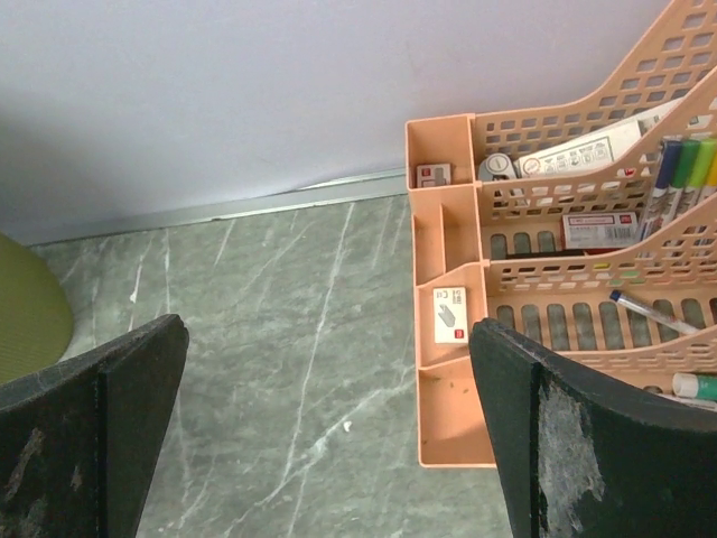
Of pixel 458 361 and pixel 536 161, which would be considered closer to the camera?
pixel 458 361

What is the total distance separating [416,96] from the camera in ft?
1.574

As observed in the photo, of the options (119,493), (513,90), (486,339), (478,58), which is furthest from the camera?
(513,90)

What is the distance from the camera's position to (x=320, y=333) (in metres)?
0.518

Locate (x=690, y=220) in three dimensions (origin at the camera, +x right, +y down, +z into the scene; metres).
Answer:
(0.235, -0.034, 0.347)

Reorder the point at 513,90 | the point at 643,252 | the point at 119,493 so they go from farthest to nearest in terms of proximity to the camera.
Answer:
the point at 513,90 → the point at 643,252 → the point at 119,493

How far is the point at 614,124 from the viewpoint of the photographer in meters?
0.461

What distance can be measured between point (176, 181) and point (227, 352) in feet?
0.720

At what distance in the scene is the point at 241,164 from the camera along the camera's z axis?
56.4 centimetres

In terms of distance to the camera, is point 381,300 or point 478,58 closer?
point 478,58

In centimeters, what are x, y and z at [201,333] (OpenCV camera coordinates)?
(-17.8, 7.3, 54.6)

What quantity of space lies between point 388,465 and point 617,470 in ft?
1.359

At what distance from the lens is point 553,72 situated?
0.450 meters

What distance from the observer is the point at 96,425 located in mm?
95

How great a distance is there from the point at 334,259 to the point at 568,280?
24.3cm

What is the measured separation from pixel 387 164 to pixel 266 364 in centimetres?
26.9

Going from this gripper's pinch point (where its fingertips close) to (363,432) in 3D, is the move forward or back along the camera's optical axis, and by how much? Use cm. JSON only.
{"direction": "forward", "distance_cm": 32.1}

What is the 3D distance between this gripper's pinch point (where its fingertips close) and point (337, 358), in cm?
36.3

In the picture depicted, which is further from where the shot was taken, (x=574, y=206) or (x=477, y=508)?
(x=574, y=206)

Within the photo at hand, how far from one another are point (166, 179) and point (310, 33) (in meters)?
0.279

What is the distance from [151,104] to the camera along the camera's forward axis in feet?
1.532

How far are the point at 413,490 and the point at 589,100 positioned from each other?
0.397 metres

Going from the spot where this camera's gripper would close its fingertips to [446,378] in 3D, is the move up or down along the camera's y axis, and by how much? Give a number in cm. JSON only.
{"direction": "down", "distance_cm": 8.6}

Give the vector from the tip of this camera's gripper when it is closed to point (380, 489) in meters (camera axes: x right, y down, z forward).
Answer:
(0.030, 0.185, 0.299)

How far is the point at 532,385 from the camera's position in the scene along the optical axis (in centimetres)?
10.1

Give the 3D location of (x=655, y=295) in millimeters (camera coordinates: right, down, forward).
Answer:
(281, 25, 464)

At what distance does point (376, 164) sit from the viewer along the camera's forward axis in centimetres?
57.9
